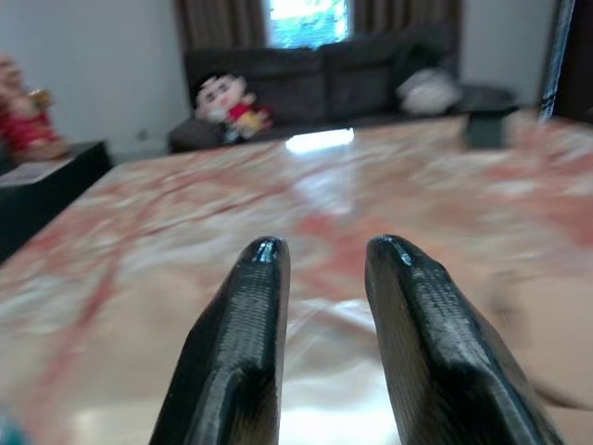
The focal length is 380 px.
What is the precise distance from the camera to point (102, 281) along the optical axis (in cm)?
38.7

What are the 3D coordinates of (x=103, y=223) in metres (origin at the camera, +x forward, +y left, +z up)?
(0.529, 0.275, -0.001)

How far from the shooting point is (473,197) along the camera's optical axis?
0.486 meters

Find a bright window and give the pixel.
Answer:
[309, 20]

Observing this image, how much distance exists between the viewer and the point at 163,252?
16.88 inches

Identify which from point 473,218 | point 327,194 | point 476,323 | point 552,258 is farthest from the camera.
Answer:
point 327,194

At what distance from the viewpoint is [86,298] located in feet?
1.187

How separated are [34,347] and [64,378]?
59mm

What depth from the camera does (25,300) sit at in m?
0.371

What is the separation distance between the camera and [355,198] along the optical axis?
1.689 ft

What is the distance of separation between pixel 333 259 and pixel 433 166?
32.9cm

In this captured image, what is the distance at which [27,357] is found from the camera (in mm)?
297

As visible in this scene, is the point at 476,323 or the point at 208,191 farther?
the point at 208,191

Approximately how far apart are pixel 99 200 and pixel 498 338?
2.221 ft

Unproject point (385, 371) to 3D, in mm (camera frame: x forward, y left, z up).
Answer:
(85, -19, -33)

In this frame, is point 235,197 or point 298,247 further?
point 235,197

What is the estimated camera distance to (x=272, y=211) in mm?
500

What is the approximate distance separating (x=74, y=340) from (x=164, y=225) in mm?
210
